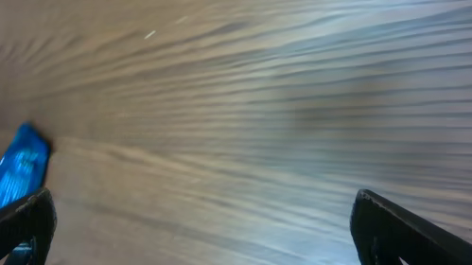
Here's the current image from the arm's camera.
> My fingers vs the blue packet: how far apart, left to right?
Roughly 0.210 meters to the left.
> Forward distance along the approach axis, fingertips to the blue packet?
The blue packet: 0.214 meters.
